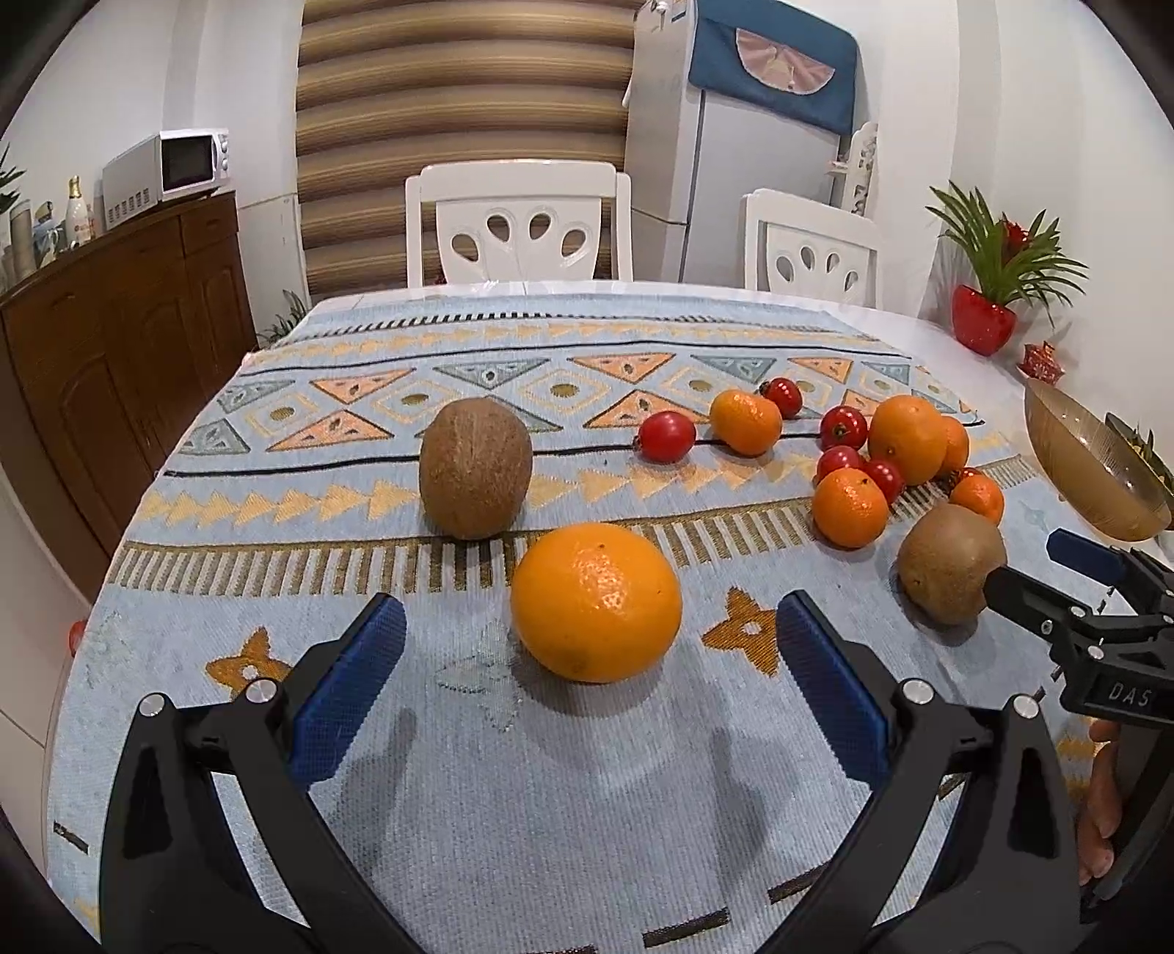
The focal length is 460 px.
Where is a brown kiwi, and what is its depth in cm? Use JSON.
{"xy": [475, 470], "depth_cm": 17.0}
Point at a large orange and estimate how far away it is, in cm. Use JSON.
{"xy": [596, 602], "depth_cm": 12.5}
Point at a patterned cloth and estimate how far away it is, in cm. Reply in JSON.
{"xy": [558, 771], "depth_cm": 11.9}
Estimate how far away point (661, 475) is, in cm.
24.1
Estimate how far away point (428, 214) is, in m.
0.616
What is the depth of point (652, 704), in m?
0.141
